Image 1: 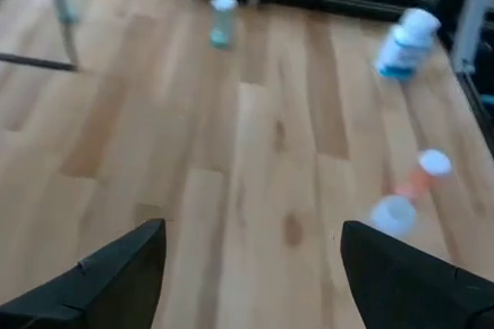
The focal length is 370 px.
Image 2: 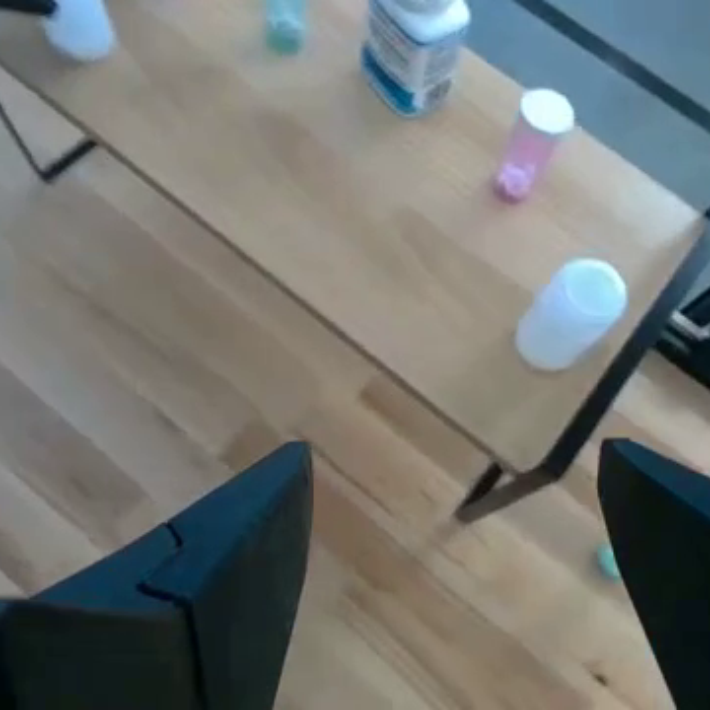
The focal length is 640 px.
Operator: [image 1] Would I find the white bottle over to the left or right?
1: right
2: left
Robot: 1
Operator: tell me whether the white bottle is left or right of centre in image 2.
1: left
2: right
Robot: 2
